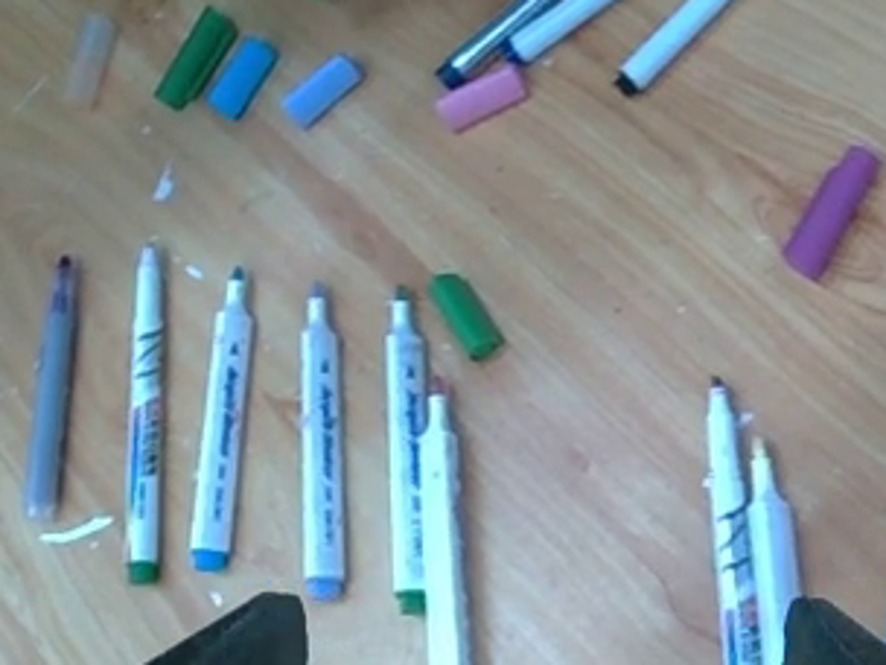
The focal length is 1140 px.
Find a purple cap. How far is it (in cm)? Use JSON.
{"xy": [846, 182], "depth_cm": 33.7}
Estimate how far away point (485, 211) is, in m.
0.389
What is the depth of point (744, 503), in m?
0.334
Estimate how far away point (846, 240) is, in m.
0.344
